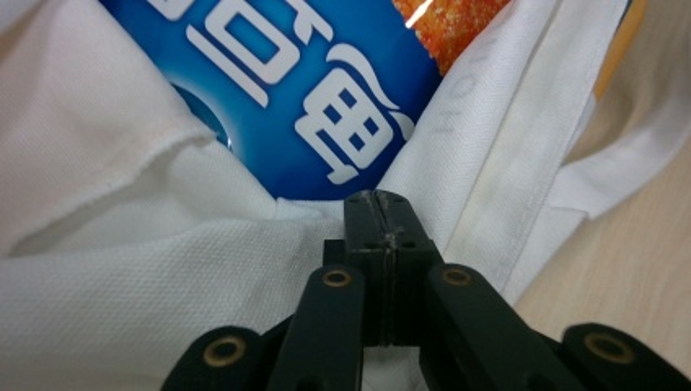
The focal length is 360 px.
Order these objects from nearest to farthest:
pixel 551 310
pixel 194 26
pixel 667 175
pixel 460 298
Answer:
pixel 460 298
pixel 194 26
pixel 551 310
pixel 667 175

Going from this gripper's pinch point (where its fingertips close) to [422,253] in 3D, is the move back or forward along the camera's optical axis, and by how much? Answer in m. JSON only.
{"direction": "back", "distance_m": 0.035}

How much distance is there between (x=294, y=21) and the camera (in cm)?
11.7

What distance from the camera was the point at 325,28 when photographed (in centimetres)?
11.8

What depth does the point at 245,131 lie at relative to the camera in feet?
0.38

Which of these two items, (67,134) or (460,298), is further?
(67,134)

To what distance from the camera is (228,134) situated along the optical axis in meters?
0.12

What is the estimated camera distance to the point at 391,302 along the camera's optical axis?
8.0 cm

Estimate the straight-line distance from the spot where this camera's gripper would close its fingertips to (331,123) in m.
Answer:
0.04

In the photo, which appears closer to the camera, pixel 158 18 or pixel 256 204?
pixel 256 204

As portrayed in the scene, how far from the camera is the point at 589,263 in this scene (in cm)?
17.2

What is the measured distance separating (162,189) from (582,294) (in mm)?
185

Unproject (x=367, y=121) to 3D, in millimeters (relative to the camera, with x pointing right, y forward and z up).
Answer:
(8, 125, 26)

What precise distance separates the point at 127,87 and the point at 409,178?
3.68 inches

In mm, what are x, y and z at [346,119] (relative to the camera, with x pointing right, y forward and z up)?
(0, 122, 26)

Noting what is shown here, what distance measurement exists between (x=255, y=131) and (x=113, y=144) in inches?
1.73

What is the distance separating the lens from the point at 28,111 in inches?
4.17

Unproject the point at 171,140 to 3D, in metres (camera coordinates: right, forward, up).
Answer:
(-0.054, 0.110, 0.017)

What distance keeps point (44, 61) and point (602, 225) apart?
0.24 m

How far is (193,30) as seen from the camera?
118 mm

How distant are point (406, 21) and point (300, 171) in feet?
0.21

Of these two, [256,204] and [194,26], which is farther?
[194,26]

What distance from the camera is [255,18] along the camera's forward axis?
0.383ft

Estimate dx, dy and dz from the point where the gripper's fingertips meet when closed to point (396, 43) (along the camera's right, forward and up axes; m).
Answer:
(0.008, 0.010, 0.061)

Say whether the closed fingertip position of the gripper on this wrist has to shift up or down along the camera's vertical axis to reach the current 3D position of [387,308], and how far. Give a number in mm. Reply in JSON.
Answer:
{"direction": "down", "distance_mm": 18}

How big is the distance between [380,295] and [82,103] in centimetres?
10.8

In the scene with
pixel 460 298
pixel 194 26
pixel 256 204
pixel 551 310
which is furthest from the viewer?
pixel 551 310
